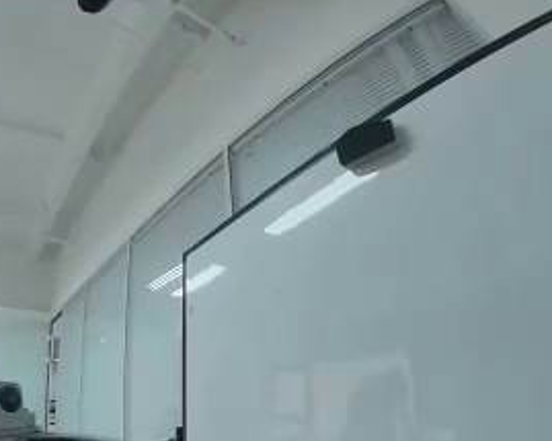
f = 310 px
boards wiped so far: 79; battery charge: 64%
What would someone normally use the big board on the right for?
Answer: It is normally used for writing and drawing on with dry-erase markers.
Compute the depth of the point at (93, 89) in camera coordinates. Report lengths in millimetres. Digits only.
Answer: 2249
Is the point at (163, 72) farther from the camera than the point at (415, 351)?
Answer: Yes.
depth of the large white panel at (466, 321)
Report lengths in millimetres. Digits only.
Answer: 407
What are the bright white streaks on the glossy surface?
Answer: They are reflections of ceiling lights.
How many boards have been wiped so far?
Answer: 79 boards
i need the depth for the point at (296, 165)
Report lengths in millimetres. Digits only.
Answer: 1248
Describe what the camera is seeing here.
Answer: The view looks up at an indoor room with a large dark-framed whiteboard on the right. Behind it is a row of glass panels, with blinds visible near the top, running back toward the left. The ceiling is pale, and bright lights reflect off the shiny surfaces.
